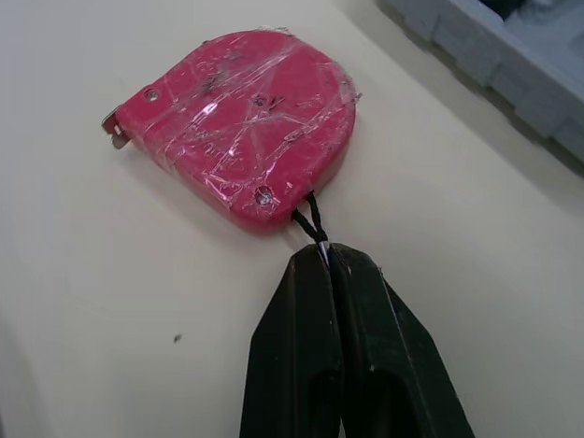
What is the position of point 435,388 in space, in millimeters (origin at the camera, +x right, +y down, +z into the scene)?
(23, 27, 57)

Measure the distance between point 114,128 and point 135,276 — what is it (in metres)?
0.04

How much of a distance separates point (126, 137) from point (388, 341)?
9.5 centimetres

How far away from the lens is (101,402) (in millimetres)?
91

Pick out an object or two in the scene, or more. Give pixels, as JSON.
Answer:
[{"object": "thin black cord", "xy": [317, 231]}]

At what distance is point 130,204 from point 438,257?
92 mm

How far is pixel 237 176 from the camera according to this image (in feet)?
0.30

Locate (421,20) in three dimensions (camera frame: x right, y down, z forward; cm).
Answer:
(4.3, -6.6, 12.0)

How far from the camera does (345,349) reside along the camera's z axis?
0.06 m

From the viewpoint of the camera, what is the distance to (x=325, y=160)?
0.10 metres

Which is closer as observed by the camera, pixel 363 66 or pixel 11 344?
pixel 11 344

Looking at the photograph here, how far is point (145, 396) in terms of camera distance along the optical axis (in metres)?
0.09

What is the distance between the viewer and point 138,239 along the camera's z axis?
0.348 feet

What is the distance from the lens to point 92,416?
90mm

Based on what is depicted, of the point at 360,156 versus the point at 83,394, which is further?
the point at 360,156

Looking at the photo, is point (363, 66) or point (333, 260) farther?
point (363, 66)

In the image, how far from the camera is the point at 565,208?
0.11 m

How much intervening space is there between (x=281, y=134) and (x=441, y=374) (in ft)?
0.22
